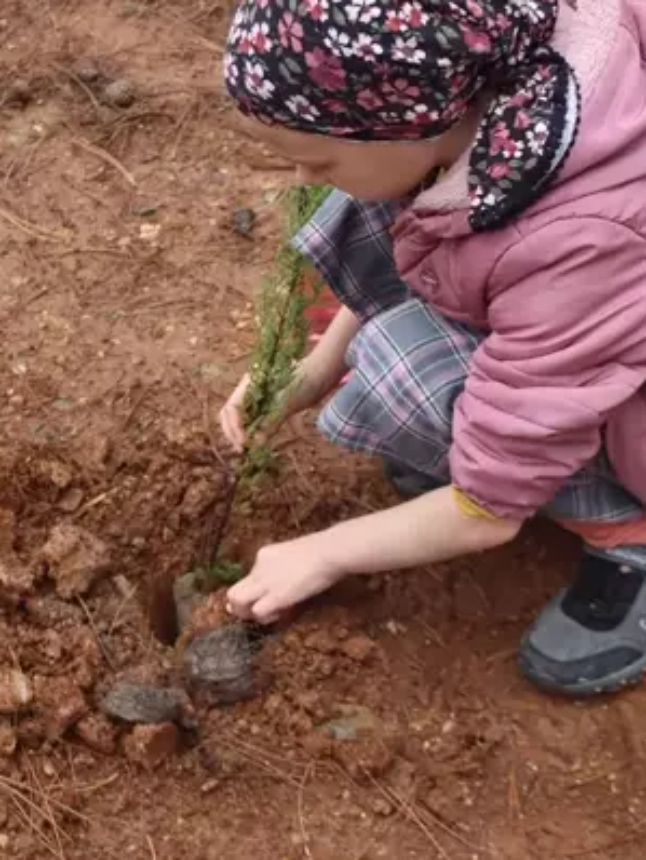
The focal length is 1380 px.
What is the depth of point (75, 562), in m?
2.314
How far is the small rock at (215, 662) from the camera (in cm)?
223.2
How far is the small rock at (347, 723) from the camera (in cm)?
224.2
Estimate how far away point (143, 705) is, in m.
2.158
